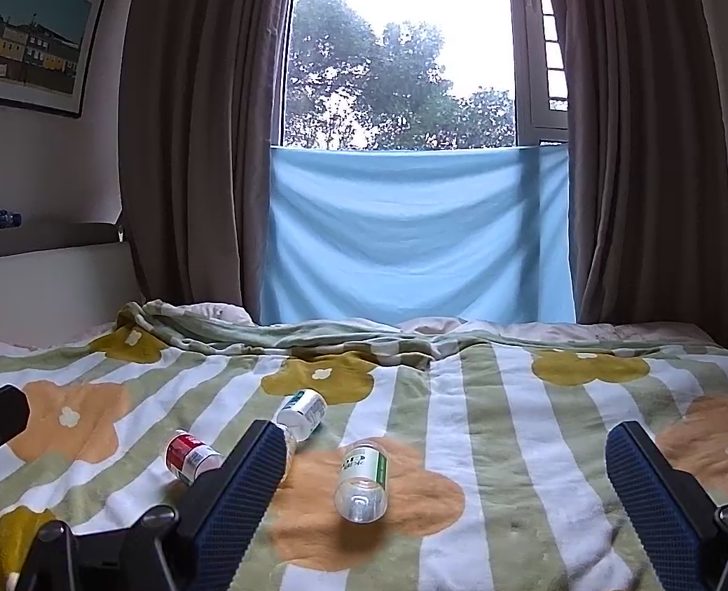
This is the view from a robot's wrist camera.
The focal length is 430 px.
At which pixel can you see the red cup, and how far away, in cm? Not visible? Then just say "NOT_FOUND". 192,456, 49 cm
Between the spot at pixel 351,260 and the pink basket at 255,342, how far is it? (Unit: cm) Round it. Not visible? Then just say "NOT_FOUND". NOT_FOUND
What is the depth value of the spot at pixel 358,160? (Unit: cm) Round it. 136
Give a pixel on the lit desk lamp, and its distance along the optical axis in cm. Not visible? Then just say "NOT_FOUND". NOT_FOUND
